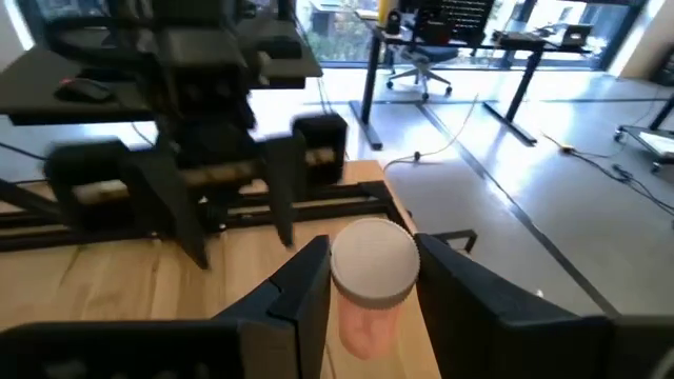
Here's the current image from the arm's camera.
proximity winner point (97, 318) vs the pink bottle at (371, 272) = The pink bottle at (371, 272)
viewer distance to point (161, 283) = 508 millimetres
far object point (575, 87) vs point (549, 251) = Point (575, 87)
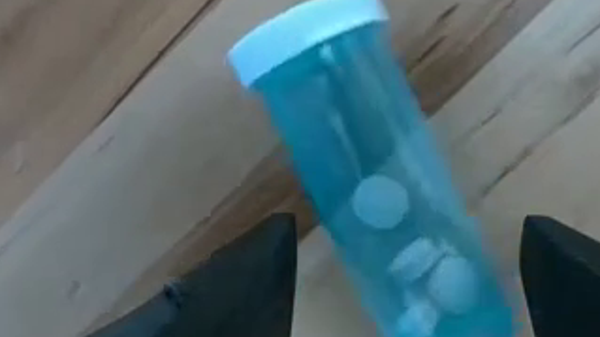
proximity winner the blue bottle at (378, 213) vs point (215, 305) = Point (215, 305)
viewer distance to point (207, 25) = 122 millimetres
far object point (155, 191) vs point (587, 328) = Point (155, 191)
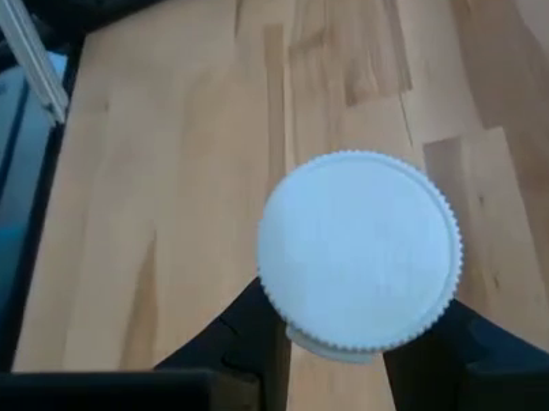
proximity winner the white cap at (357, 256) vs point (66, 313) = The white cap at (357, 256)
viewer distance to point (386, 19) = 297 millimetres
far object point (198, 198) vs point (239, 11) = Point (239, 11)
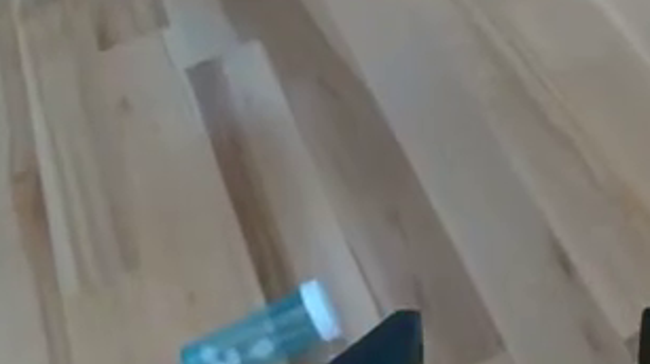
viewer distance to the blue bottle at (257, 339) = 298 millimetres
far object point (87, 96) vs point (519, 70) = Point (87, 96)
